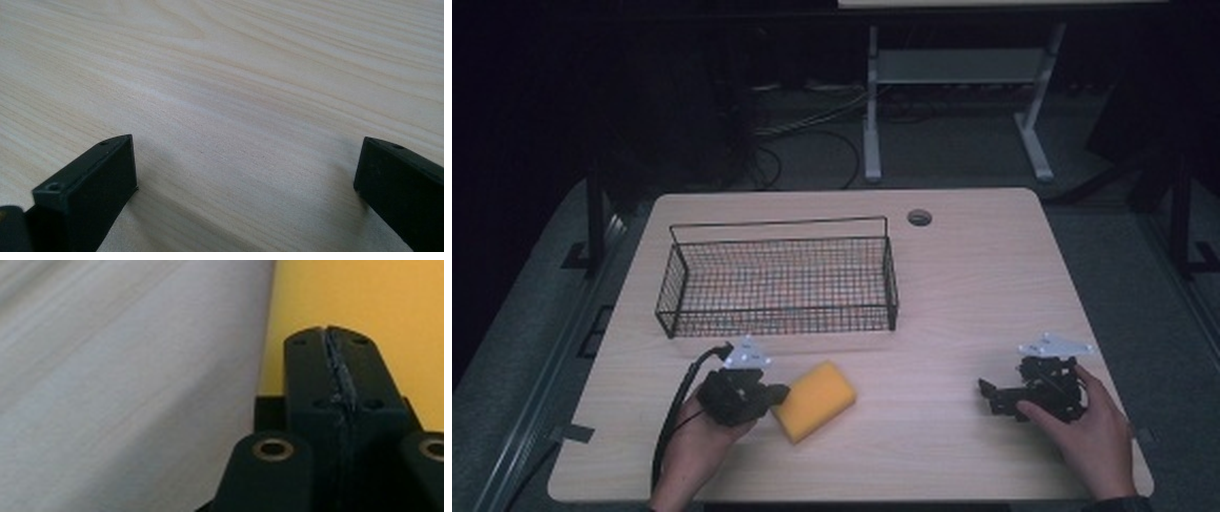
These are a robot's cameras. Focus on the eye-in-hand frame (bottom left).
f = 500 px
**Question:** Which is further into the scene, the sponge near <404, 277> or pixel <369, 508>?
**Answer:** the sponge near <404, 277>

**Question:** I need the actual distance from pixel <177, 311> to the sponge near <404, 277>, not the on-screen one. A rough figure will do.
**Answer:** 3 in

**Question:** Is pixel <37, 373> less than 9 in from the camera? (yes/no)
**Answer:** yes

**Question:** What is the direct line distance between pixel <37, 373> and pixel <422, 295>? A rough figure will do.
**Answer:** 4 in

